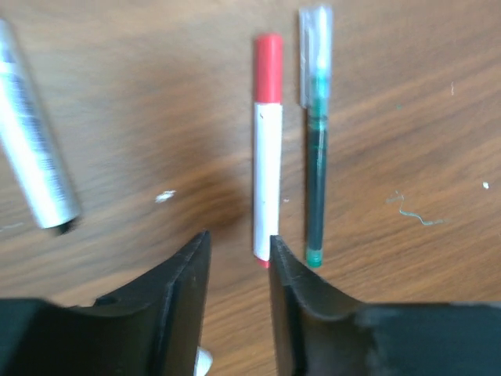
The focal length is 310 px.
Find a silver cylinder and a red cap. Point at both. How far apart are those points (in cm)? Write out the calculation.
Silver cylinder: at (31, 157), depth ≈ 13.1 cm
Red cap: at (269, 69), depth ≈ 14.1 cm
Difference across the image ≈ 11.2 cm
Depth difference = 14.1 - 13.1 = 1.0 cm
Total distance = √(difference across the image² + depth difference²) = √(11.2² + 1.0²) = 11.2 cm
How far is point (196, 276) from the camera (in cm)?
11.5
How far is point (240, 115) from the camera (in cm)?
15.3
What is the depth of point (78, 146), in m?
0.14
